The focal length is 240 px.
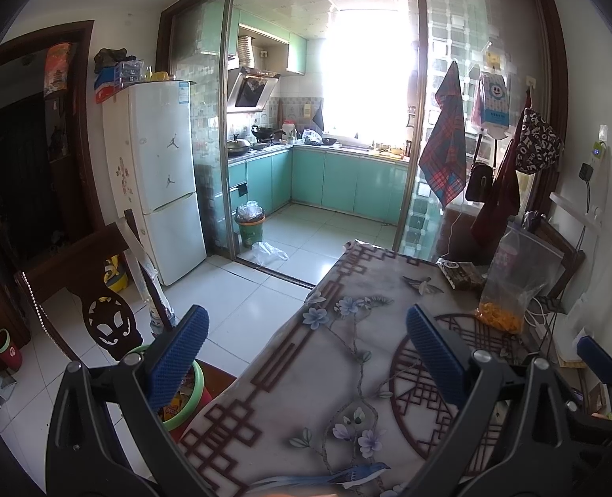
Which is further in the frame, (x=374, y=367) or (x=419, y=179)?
(x=419, y=179)

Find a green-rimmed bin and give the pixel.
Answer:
(191,401)

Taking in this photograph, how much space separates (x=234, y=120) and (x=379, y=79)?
1.839m

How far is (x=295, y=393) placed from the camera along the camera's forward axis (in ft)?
1.235

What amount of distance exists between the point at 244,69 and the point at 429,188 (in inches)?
83.49

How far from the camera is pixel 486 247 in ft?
3.215

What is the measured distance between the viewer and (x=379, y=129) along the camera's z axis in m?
2.692

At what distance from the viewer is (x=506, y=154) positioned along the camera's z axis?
0.743 meters

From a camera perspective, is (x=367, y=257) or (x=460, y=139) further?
(x=460, y=139)

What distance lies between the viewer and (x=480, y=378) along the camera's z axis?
0.172 feet

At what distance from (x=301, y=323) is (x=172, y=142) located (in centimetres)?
145.3

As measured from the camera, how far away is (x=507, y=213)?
797 millimetres

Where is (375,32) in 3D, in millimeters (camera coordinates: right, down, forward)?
(835, -2570, 1959)

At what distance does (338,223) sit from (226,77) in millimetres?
1868

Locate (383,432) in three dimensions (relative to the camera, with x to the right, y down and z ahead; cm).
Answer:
(12.7, 30.8, 30.4)

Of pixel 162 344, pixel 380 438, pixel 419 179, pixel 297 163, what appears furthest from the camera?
pixel 297 163

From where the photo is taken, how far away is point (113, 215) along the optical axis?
60.11 inches

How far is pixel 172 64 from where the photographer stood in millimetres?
1394
